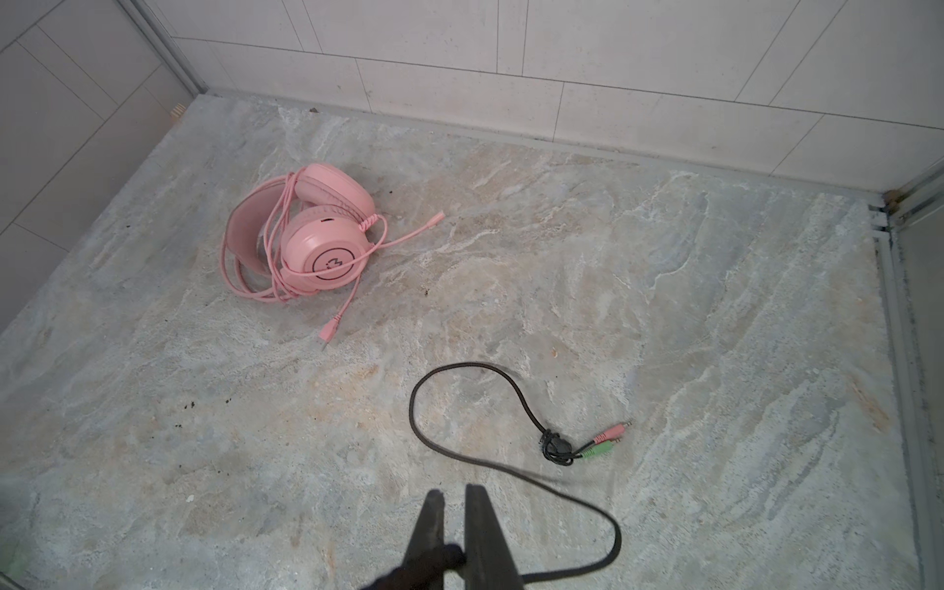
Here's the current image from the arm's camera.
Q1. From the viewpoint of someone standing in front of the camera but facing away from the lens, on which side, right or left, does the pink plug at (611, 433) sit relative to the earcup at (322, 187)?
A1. right

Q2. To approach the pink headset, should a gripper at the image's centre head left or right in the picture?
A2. left

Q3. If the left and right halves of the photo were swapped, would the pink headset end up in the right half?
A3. yes

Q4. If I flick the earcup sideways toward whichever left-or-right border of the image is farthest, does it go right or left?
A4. right

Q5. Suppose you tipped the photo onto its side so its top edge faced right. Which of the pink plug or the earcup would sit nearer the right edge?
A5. the earcup

